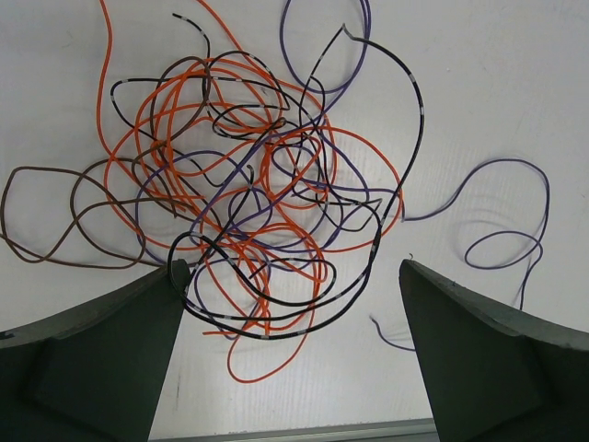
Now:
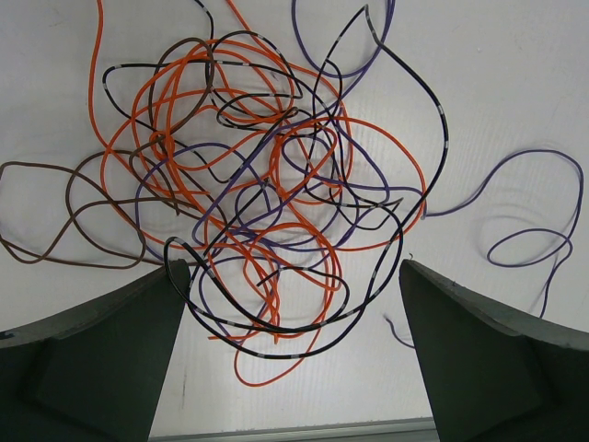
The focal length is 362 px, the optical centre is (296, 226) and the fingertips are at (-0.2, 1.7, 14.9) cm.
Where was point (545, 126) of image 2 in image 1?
[511, 138]
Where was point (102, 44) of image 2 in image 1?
[111, 61]
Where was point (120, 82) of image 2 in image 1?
[125, 96]
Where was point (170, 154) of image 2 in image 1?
[169, 160]
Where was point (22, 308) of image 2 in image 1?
[23, 308]
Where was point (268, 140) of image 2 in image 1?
[258, 147]
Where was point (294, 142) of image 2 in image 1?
[282, 151]
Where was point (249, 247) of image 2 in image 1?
[242, 247]
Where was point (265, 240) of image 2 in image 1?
[256, 241]
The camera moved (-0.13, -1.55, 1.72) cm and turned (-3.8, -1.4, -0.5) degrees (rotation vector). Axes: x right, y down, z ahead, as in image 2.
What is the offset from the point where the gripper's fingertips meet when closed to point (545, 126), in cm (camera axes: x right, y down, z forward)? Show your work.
Match in image 1: (511, 138)
Lens distortion: small
With the camera's turn undone = (511, 138) rotated by (3.8, 1.4, 0.5) degrees = (528, 113)
Shift in x = 528 - 545 = -17 px
Pixels from centre = 528 - 296 = 232 px
Depth = (focal length * move right - pixels from centre * move ahead) / shift = (362 * (-0.13) - 232 * 1.72) / (-17) = (-47.06 - 399.04) / (-17) = -446.1 / (-17) = 26.2 cm
Right of the camera ~ 18.2 cm
Down from the camera ~ -7.3 cm
Offset = (right, down, depth) - fingertips = (18.2, -7.3, 26.2) - (-0.2, 1.7, 14.9) = (18.4, -9.0, 11.3) cm
Would the fingertips close on that exact spot? no
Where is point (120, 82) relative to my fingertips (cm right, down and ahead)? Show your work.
Match in image 1: (125, 96)
Lens distortion: small
With the camera's turn undone = (125, 96) rotated by (3.8, 1.4, 0.5) degrees = (133, 68)
Shift in y = 68 - 82 = -14 px
Pixels from centre = 68 - 226 = -158 px
Depth = (focal length * move down - pixels from centre * move ahead) / shift = (362 * (-1.55) - (-158) * 1.72) / (-14) = (-561.1 - (-271.76)) / (-14) = -289.34 / (-14) = 20.7 cm
Right of the camera ~ -10.2 cm
Down from the camera ~ -8.3 cm
Offset = (right, down, depth) - fingertips = (-10.2, -8.3, 20.7) - (-0.2, 1.7, 14.9) = (-10.0, -10.0, 5.8) cm
Would the fingertips close on that exact spot? no
